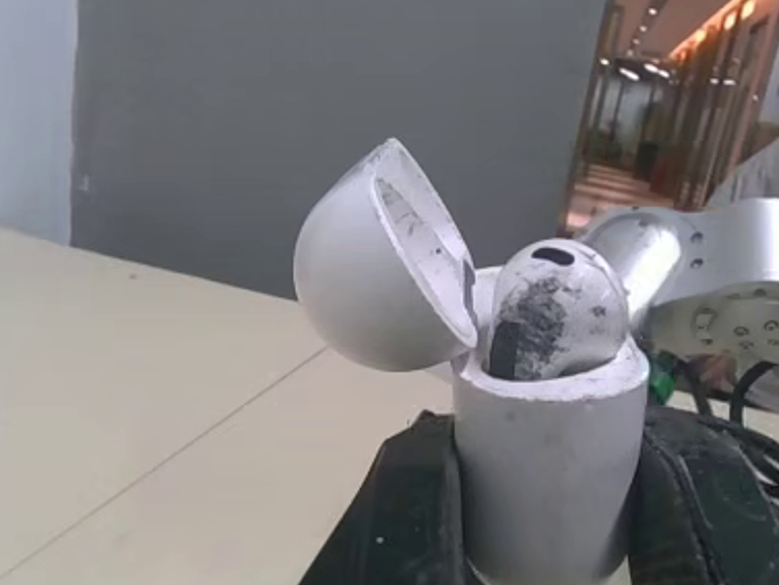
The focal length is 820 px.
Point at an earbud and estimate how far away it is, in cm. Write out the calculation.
Position in the image: (561, 300)
Opposite edges: (556, 240), (556, 377)
Size in the image = 377 − 240 = 137 px
True size ≈ 1.4 cm
Depth = focal length × true size / size in the image = 820 × 1.4 / 137 = 8.4 cm
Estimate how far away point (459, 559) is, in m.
0.068
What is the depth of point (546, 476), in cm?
7.8
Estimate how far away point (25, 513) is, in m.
0.347
